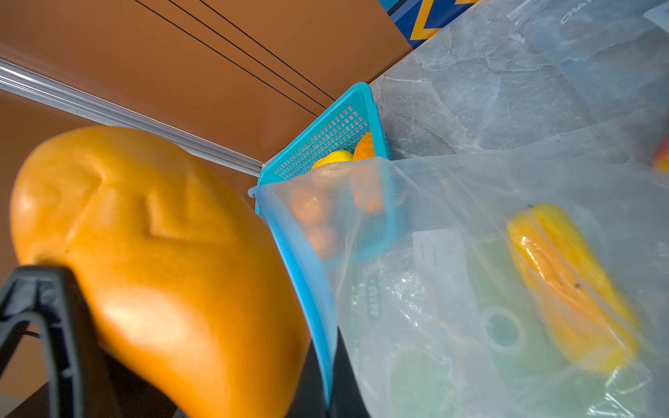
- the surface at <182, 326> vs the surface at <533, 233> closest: surface at <182, 326>
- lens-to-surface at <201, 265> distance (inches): 3.4
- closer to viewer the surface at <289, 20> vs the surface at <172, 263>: surface at <172, 263>
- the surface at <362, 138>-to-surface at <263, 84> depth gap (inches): 3.4
